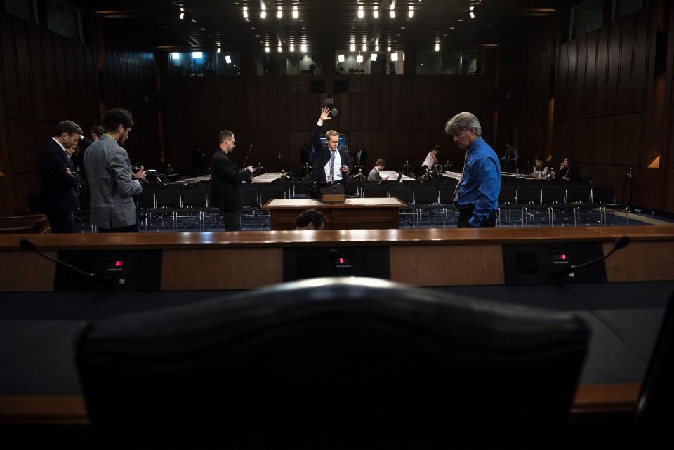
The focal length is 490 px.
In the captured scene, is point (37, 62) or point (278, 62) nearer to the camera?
point (37, 62)

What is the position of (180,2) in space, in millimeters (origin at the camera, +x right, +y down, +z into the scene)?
(-4090, -5801, 12680)

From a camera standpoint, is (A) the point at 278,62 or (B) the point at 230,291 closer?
(B) the point at 230,291

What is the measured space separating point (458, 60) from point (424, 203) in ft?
43.3

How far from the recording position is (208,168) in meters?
18.9

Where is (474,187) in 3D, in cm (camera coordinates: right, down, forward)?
(103, -28, 364)

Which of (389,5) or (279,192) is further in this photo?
(389,5)

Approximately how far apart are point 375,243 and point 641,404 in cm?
141

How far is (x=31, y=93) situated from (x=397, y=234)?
11.2 metres

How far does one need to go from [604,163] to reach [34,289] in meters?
13.1

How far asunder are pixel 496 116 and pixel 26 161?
52.2 feet

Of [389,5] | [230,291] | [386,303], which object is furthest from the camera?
[389,5]

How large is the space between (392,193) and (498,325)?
8085 mm

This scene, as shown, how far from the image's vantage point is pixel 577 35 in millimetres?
13961

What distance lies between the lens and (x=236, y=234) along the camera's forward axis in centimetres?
216

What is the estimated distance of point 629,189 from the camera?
11.1m

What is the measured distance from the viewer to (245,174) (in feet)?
18.1

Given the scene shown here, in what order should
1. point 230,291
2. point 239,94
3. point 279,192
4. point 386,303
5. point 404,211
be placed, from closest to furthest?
point 386,303 < point 230,291 < point 279,192 < point 404,211 < point 239,94

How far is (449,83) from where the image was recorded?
19.0 m

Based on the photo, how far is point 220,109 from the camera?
1883 centimetres

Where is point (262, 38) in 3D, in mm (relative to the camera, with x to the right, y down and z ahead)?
(-2650, -6657, 17406)

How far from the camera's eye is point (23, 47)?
10281 millimetres

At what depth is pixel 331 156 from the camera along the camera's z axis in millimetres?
6082
